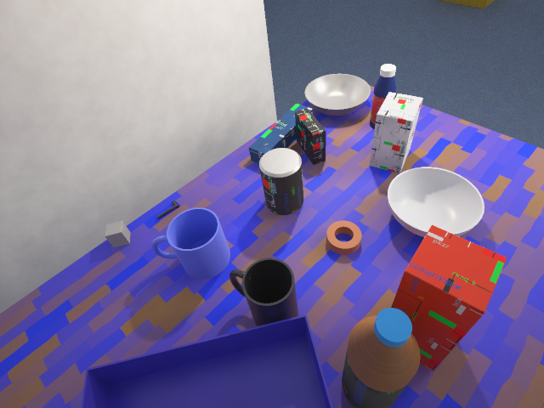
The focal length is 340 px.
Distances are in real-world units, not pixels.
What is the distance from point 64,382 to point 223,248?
296 millimetres

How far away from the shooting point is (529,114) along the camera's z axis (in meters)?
1.844

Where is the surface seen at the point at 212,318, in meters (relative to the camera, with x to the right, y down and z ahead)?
(-0.092, 0.178, 0.537)

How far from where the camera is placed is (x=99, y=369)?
44.1cm

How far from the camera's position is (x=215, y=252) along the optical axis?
54.8cm

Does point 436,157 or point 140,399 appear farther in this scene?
point 436,157

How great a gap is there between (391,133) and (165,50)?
24.09 inches

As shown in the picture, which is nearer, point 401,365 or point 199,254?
point 401,365

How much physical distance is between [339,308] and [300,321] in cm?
9.1

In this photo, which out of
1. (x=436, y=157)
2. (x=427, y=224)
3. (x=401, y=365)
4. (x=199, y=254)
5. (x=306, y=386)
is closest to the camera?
(x=401, y=365)

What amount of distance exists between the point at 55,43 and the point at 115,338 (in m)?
0.602

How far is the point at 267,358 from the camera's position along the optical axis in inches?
19.17

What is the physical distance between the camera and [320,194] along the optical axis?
68.0 cm

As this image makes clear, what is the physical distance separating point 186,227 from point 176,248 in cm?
7.5

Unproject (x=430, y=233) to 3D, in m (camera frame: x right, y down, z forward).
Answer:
(0.172, 0.032, 0.373)

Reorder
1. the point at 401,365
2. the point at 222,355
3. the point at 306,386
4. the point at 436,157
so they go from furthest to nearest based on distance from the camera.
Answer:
the point at 436,157 > the point at 222,355 > the point at 306,386 > the point at 401,365

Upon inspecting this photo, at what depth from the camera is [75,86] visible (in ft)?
2.541

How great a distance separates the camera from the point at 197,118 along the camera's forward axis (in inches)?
41.85

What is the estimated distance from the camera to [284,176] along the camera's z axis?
57.3 centimetres

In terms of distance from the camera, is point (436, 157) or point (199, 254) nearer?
point (199, 254)

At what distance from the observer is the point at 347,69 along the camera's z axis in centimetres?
234.1

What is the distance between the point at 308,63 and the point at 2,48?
6.819 ft

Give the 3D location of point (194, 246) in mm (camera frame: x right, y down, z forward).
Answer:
(-141, 77, 626)
